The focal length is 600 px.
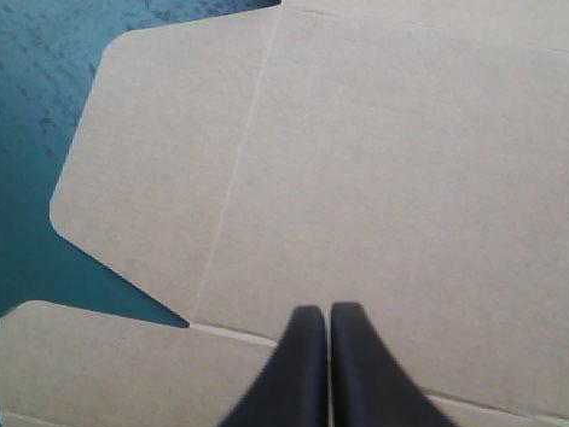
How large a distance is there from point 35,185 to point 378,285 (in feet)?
0.645

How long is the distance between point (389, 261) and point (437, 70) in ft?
0.364

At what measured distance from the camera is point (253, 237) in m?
0.316

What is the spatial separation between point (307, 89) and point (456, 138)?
0.283 ft

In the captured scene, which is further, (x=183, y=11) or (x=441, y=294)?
(x=183, y=11)

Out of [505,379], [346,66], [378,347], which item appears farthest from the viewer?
[346,66]

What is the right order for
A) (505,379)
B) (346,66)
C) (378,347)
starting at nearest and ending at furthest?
(378,347)
(505,379)
(346,66)

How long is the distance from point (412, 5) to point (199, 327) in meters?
0.214

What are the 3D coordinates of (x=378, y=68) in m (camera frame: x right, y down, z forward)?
(0.053, -0.082, 0.330)

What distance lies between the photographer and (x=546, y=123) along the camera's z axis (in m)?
0.308

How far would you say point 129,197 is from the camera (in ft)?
1.089

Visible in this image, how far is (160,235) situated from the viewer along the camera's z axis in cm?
32.4

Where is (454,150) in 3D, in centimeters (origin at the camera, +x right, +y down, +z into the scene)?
(9.0, -3.4, 31.2)

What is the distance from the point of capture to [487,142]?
0.310 m

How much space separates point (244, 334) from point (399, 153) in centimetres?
12.4

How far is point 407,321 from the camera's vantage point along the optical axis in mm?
293

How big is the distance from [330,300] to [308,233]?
3.7 centimetres

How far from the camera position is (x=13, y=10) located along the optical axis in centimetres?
37.4

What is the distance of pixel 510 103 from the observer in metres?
0.314

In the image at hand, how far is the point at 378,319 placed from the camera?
0.968ft

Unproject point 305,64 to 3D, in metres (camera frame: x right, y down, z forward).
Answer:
(0.012, -0.085, 0.338)

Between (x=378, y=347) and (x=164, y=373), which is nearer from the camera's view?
(x=378, y=347)
